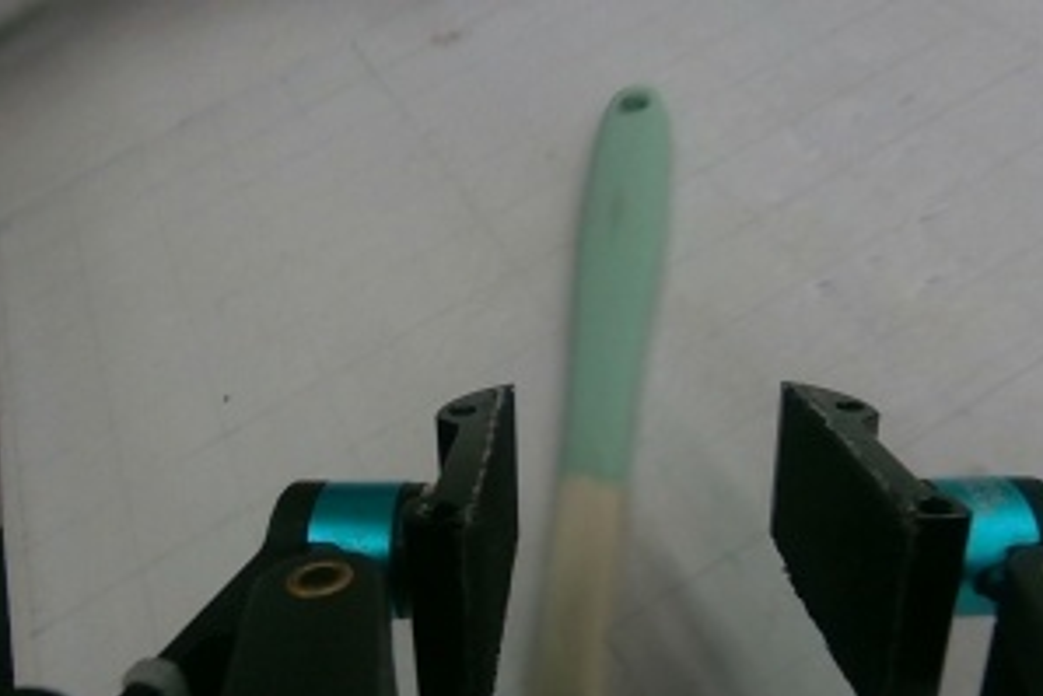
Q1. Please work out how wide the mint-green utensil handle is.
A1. approx. 1.7 cm

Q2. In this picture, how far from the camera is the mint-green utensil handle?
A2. approx. 16.8 cm

